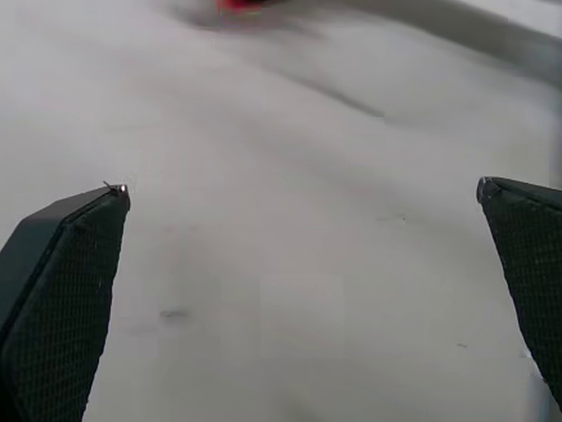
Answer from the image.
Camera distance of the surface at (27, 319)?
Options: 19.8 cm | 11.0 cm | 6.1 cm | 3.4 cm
6.1 cm

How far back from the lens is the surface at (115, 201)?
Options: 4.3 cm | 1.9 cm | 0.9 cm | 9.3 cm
9.3 cm

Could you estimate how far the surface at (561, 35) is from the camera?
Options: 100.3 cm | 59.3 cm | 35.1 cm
35.1 cm

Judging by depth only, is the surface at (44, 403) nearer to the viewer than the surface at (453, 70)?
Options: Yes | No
Yes

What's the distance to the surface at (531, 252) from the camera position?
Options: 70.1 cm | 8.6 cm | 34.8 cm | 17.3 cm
8.6 cm

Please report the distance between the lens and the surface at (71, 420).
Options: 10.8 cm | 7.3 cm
7.3 cm

